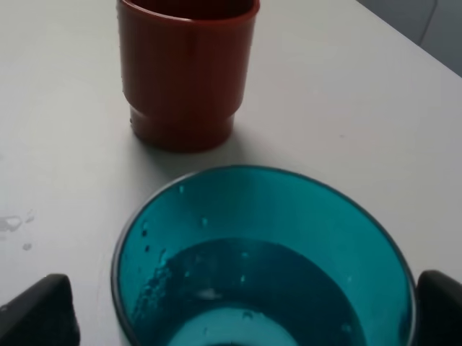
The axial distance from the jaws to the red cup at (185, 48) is 138 mm.
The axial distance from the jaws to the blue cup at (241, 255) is 27 mm.
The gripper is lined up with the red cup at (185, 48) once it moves 23 mm left and 46 mm up.
